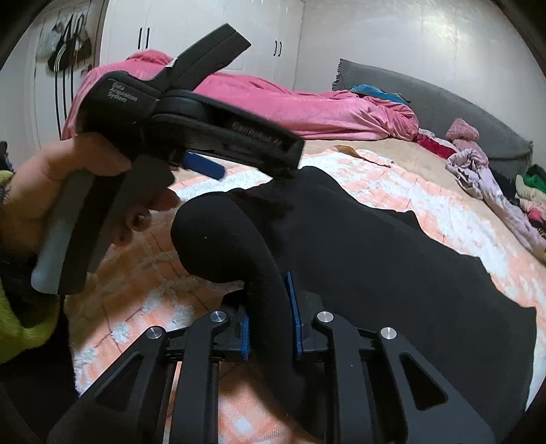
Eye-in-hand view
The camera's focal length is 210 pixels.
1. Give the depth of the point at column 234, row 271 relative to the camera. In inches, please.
4 inches
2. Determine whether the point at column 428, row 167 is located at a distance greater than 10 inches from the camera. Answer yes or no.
yes
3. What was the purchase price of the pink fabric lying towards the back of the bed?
The photo cannot show its price.
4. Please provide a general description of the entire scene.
A hand at the left holds a black hand-held gripper, whose jaws are gripping a dark garment above a bed with a patterned orange-and-white cover. Pink fabric and other pieces of cloth lie farther back on the bed. White cabinets and a pale wall are visible in the background.
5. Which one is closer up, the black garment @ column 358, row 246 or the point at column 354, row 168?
the black garment @ column 358, row 246
